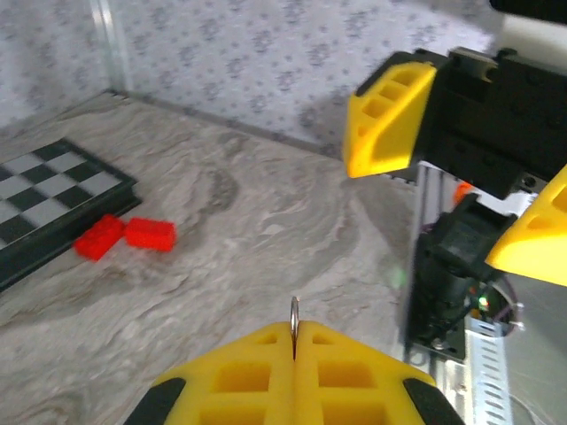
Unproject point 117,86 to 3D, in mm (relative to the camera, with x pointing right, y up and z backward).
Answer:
(-416, 310, -841)

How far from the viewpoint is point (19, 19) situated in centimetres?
60.5

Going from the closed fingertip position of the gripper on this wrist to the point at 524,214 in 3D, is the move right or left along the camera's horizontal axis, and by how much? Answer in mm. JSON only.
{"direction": "right", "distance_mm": 80}

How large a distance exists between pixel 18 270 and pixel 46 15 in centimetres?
51.5

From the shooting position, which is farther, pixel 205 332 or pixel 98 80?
pixel 98 80

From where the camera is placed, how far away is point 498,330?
0.441 meters

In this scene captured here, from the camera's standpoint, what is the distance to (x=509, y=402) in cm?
37.4

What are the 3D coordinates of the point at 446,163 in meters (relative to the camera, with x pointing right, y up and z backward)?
(0.093, 0.029, -0.202)

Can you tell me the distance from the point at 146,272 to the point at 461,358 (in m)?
0.395

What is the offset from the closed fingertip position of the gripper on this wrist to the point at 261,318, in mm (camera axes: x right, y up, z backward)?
(-32, -91, -323)

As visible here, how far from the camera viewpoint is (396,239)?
54.1cm

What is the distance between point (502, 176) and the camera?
181 mm

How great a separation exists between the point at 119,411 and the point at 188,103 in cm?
67.6

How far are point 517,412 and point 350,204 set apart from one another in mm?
347

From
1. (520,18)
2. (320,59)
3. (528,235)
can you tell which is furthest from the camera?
(320,59)

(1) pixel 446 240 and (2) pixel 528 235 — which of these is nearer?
(2) pixel 528 235

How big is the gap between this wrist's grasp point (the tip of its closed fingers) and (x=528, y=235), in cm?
8.5

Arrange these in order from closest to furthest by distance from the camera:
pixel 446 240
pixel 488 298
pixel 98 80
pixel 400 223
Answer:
pixel 446 240 < pixel 488 298 < pixel 400 223 < pixel 98 80

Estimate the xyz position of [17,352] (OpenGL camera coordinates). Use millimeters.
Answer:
(-279, -144, -354)

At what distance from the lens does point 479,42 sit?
0.555m

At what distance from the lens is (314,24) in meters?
0.625

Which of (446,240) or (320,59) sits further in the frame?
(320,59)

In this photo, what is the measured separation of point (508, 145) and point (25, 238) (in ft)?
1.618

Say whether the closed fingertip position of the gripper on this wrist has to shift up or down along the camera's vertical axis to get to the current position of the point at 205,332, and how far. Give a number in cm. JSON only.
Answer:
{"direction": "down", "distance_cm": 10.1}

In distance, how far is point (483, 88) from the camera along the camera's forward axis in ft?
0.578

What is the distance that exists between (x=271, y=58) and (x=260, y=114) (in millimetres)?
127

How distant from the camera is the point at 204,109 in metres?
0.819
